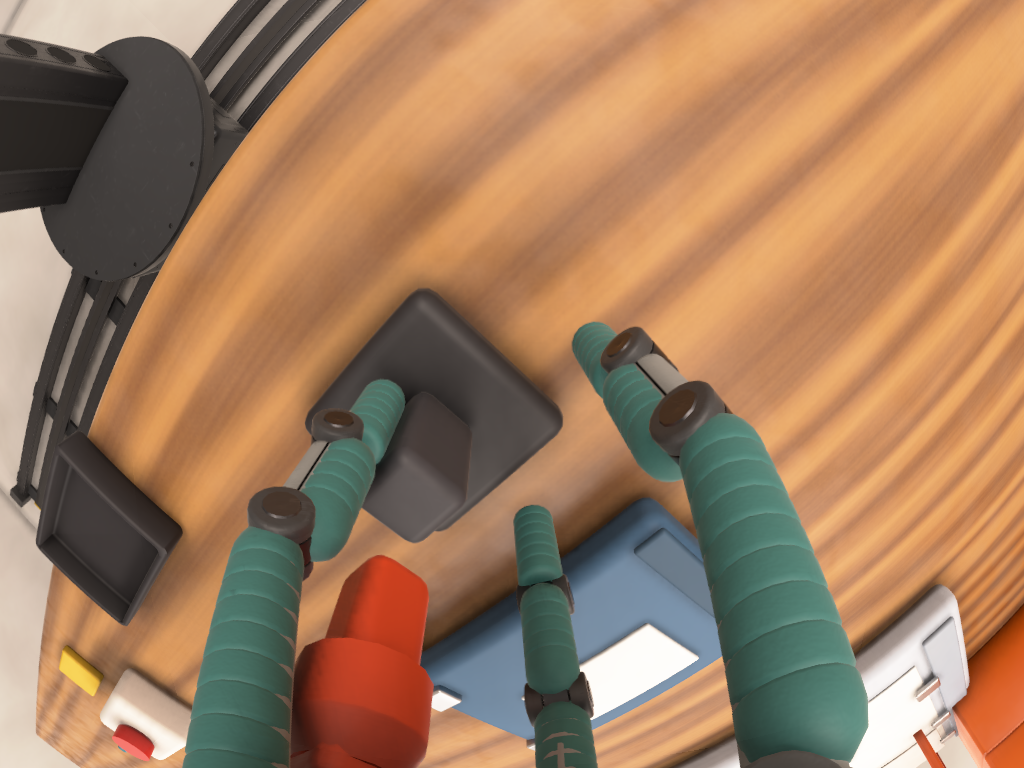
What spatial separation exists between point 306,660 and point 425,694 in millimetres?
23

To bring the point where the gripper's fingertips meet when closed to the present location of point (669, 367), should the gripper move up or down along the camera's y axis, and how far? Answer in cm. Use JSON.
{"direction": "up", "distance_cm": 2.3}

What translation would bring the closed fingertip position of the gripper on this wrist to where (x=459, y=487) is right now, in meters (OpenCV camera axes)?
(-0.013, 0.011, -0.023)

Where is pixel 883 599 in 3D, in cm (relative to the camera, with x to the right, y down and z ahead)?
(28.8, 16.7, 27.4)

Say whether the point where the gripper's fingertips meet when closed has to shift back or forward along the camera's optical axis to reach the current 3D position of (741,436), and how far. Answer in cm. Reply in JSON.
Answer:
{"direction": "back", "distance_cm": 9.2}

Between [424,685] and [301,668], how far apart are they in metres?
0.023

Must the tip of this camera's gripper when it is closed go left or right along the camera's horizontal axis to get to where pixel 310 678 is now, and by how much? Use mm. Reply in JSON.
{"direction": "left", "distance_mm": 32}

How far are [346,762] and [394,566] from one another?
0.049m

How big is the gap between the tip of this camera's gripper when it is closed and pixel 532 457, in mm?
50

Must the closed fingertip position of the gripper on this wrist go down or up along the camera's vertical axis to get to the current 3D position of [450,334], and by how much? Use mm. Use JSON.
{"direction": "up", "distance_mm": 37}

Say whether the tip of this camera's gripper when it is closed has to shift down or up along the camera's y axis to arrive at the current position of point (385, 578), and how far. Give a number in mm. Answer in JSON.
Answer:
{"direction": "down", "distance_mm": 22}

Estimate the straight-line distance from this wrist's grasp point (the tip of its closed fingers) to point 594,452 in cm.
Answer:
6.2

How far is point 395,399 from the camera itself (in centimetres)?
16.0

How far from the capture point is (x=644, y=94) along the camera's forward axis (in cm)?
15.9

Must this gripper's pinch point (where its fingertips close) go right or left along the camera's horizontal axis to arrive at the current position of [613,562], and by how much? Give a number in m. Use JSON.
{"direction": "right", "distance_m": 0.048}

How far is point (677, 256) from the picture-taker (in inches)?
7.18

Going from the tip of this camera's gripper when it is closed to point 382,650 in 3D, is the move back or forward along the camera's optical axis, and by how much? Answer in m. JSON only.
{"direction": "back", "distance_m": 0.090}

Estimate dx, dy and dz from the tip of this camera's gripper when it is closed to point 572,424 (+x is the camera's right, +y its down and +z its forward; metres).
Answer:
(0.029, -0.002, 0.042)

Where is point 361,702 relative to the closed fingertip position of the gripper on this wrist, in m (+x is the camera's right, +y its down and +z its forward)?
(-0.022, 0.032, -0.102)

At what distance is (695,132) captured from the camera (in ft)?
0.538
